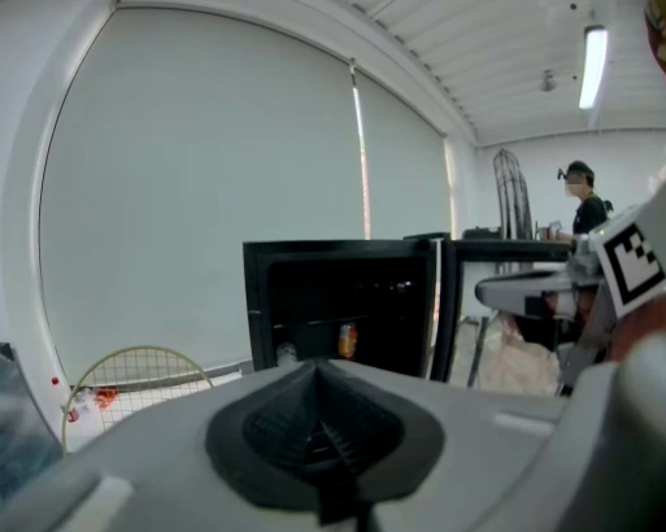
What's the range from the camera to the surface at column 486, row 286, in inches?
7.5 inches
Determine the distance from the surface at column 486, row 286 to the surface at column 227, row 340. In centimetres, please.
96.7 centimetres
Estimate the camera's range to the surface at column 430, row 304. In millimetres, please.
398 millimetres
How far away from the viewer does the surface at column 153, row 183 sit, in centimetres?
56.3 centimetres
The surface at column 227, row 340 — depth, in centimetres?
81.2 centimetres
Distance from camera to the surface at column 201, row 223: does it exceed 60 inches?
No
